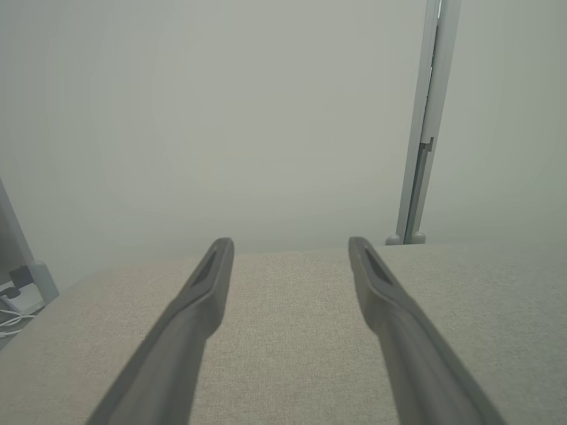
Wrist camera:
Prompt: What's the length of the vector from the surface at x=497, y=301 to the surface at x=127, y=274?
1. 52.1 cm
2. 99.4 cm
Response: 1. 52.1 cm

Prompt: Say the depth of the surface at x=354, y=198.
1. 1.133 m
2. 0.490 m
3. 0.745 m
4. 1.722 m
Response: 3. 0.745 m

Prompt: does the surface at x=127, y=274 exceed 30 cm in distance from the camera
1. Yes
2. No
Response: 1. Yes

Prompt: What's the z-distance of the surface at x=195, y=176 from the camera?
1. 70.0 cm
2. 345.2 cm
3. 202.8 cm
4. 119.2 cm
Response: 1. 70.0 cm

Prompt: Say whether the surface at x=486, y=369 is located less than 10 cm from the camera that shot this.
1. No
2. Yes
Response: 1. No

